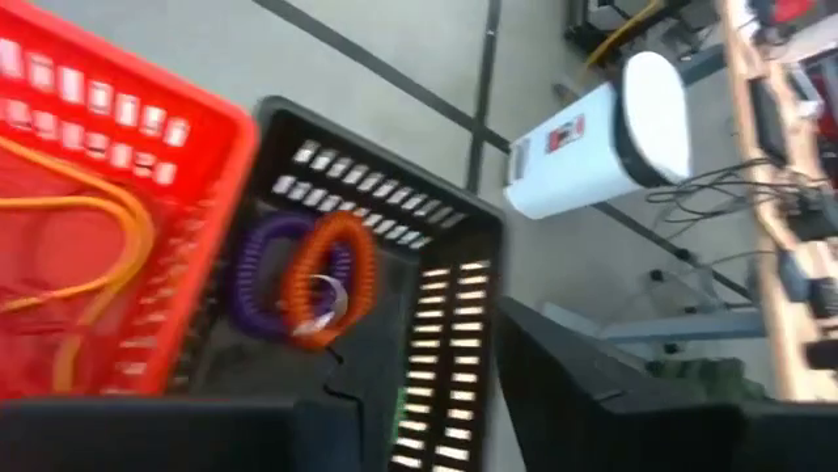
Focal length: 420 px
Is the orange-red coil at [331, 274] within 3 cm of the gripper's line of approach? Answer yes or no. no
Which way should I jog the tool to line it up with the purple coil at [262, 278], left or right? left
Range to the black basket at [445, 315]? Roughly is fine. 19 cm
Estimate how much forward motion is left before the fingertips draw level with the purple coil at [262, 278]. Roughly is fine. 7 cm
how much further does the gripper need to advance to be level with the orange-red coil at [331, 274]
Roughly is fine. 8 cm
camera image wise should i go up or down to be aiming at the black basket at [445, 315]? down
